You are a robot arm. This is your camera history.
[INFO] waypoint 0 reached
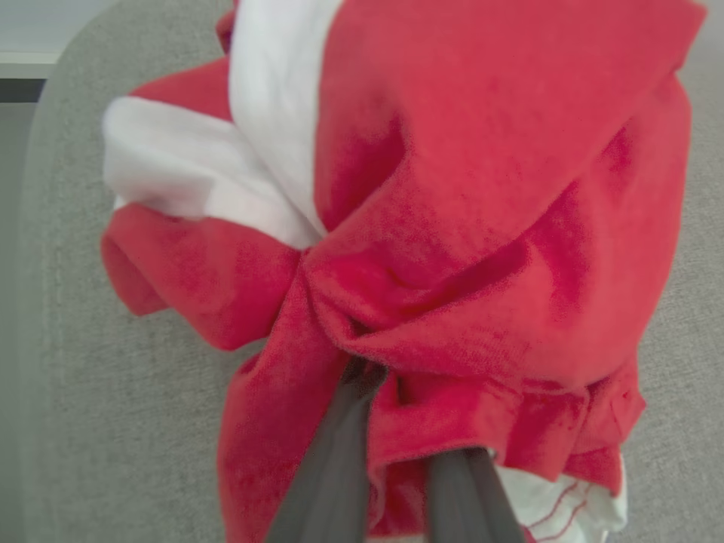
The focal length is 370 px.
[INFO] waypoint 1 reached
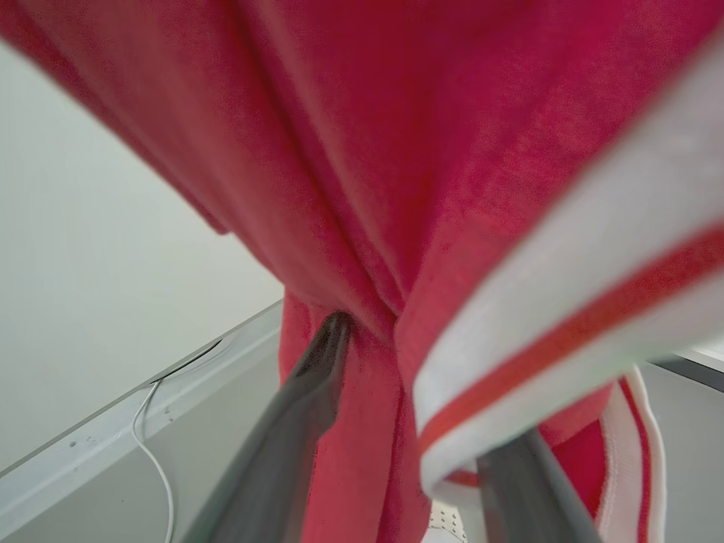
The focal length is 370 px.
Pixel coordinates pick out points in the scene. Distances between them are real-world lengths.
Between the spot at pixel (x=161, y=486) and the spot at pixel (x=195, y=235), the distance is 395 mm.
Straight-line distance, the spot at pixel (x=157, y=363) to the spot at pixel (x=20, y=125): 394 mm.
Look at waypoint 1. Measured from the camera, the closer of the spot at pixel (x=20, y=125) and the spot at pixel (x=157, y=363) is the spot at pixel (x=20, y=125).
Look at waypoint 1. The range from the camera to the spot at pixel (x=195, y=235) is 670 mm.
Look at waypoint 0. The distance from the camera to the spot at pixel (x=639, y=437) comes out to 106 mm.
